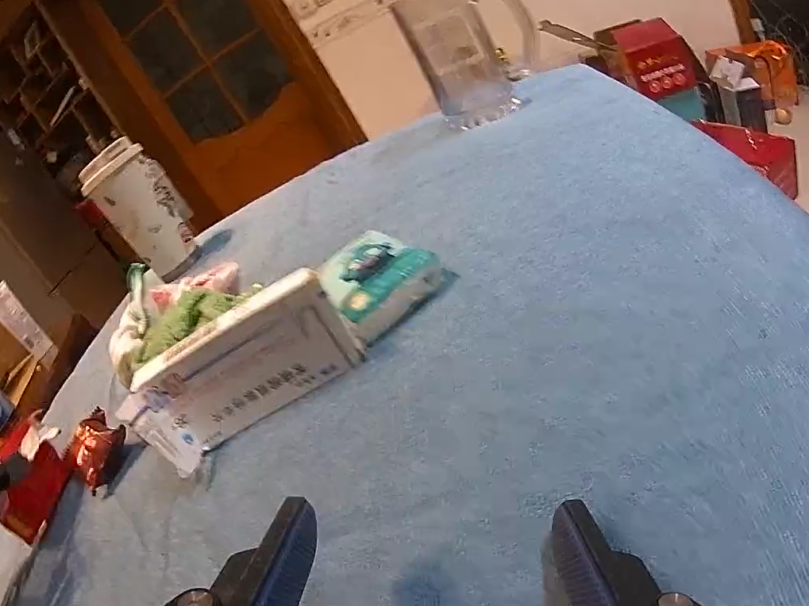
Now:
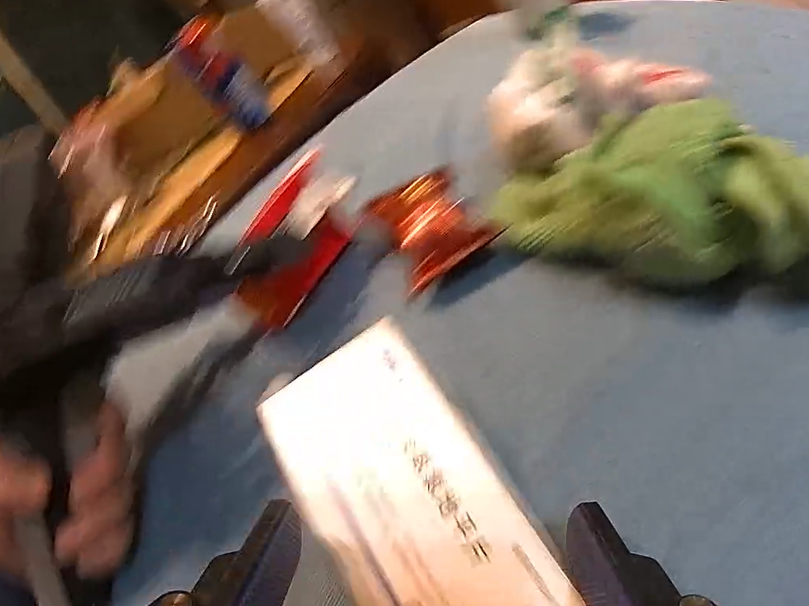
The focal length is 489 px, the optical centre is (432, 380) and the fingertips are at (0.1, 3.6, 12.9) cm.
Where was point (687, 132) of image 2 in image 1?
[172, 324]
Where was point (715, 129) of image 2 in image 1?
[185, 313]
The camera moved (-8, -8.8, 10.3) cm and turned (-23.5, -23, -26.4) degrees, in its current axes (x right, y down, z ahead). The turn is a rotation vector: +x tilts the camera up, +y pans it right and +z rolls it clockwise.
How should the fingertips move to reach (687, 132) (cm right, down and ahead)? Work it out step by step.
Same point in image 1: (172, 324)
Lens distortion: too large to triangulate
Depth by eye ≈ 12.6 cm
Right of the camera ≈ 8.2 cm
Down from the camera ≈ -7.9 cm
From the fingertips = (right, down, depth) - fingertips = (8.2, -7.9, 12.6) - (0.1, 3.6, 12.9) = (8.1, -11.5, -0.3) cm
Is that point where the fingertips would close? no
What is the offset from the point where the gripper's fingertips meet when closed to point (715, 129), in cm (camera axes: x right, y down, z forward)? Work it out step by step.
Same point in image 1: (185, 313)
Lens distortion: too large to triangulate
Depth by eye ≈ 12.1 cm
Right of the camera ≈ 9.0 cm
Down from the camera ≈ -8.0 cm
From the fingertips = (right, down, depth) - fingertips = (9.0, -8.0, 12.1) - (0.1, 3.6, 12.9) = (8.9, -11.6, -0.8) cm
Is that point where the fingertips would close? no
